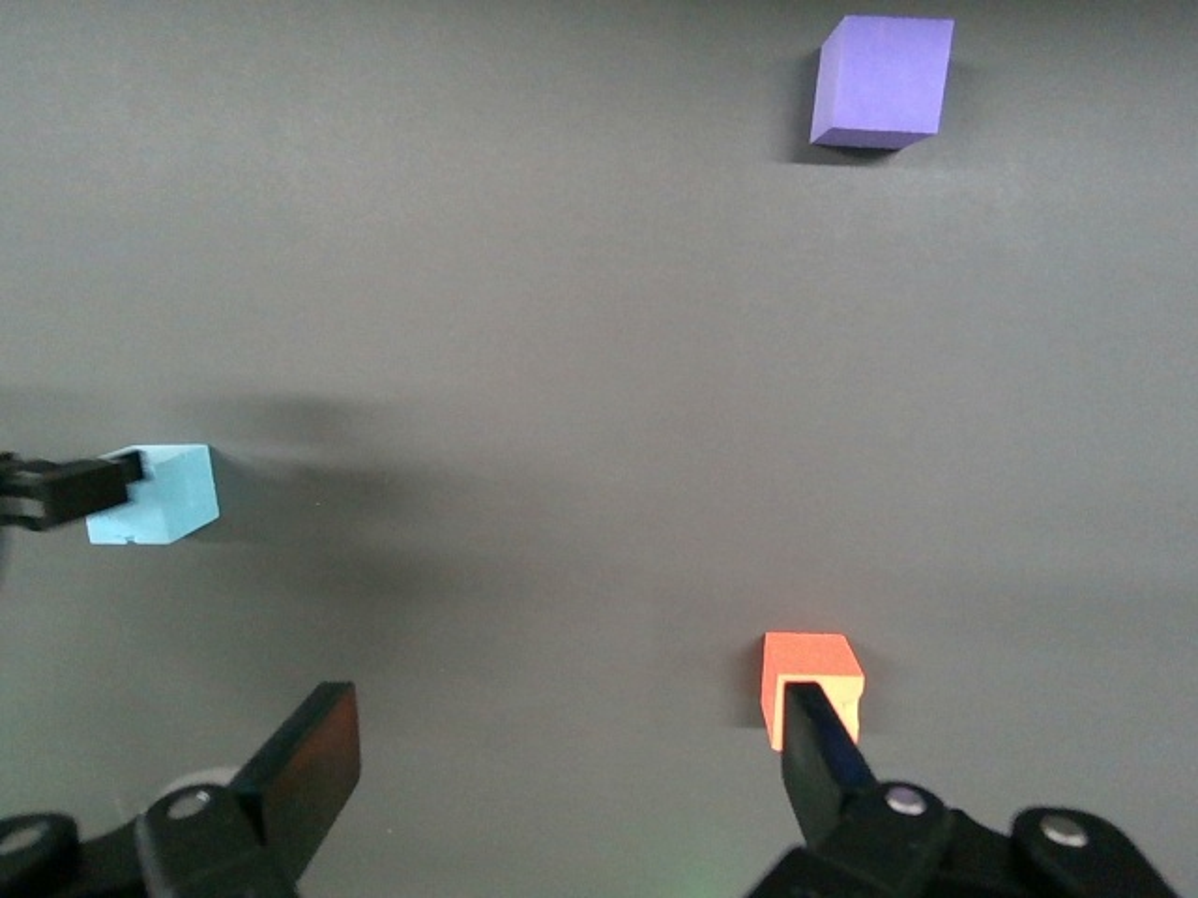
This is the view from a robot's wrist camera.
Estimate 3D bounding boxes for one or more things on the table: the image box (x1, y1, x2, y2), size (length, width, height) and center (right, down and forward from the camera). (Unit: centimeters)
- purple cube: [811, 15, 953, 150]; [6.9, 6.5, 5.8]; [16.8, -22.0, 44.3] cm

